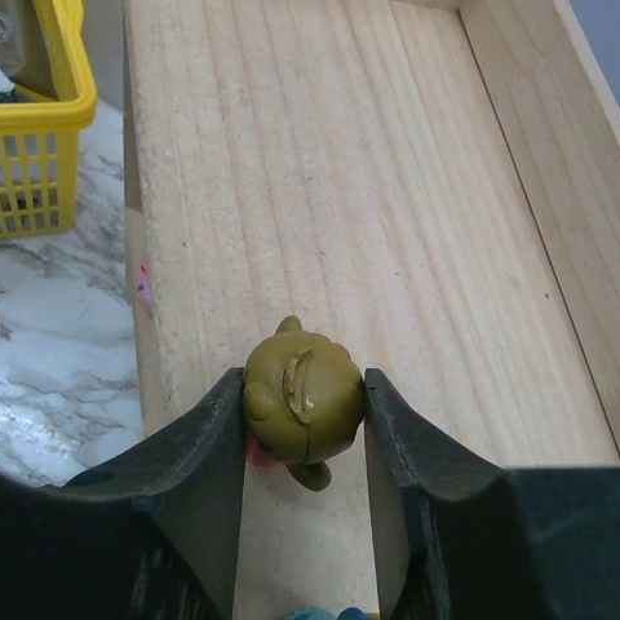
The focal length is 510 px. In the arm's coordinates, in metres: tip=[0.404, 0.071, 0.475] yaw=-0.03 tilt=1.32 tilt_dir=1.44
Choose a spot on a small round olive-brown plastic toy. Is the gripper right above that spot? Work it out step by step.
Small round olive-brown plastic toy: at (304, 381)
Spot straight below the gripper: (308, 379)
Gap right in the picture ≈ -0.007 m
Gap up in the picture ≈ -0.006 m
Picture right, in the arm's axes = (cos(yaw), sin(yaw)) = (cos(-0.03), sin(-0.03)) = (1.000, -0.030)
Picture up, in the arm's axes = (-sin(yaw), cos(yaw)) = (0.030, 1.000)
Move = gap right × picture right + gap up × picture up = -0.007 × (1.000, -0.030) + (-0.006) × (0.030, 1.000) = (-0.007, -0.006) m
Goal = tip + move = (0.404, 0.071) + (-0.007, -0.006) = (0.397, 0.065) m
Length of the move = √((-0.007)² + (-0.006)²) = 0.009 m
Lined up (within 0.02 m)? 0.009 < 0.02, so yes
